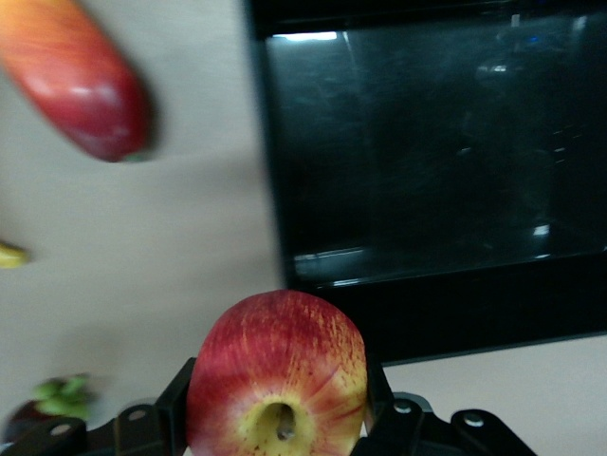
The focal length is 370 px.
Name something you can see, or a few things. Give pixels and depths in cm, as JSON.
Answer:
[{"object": "box", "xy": [408, 161], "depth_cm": 30.3}]

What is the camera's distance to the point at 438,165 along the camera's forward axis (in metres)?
0.31

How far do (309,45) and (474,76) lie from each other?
0.13 meters

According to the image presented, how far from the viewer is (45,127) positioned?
27.4 cm

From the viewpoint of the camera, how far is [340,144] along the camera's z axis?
29.4cm

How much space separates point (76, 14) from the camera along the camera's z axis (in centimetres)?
22.3

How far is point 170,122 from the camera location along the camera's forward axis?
0.28m

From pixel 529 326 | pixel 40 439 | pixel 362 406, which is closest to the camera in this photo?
pixel 40 439

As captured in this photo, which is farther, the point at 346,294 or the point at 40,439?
the point at 346,294

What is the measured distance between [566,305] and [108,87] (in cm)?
36.2

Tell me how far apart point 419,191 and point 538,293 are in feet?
0.42

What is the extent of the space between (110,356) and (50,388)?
5.8 centimetres

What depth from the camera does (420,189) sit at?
31.2cm

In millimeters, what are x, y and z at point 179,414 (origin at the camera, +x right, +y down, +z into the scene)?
(-44, 63, 126)

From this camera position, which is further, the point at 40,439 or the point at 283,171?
the point at 283,171

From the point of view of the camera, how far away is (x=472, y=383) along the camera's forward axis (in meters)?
0.40

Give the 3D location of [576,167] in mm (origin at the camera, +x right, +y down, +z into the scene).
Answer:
(232, -55, 314)

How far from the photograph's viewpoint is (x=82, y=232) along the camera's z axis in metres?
0.30
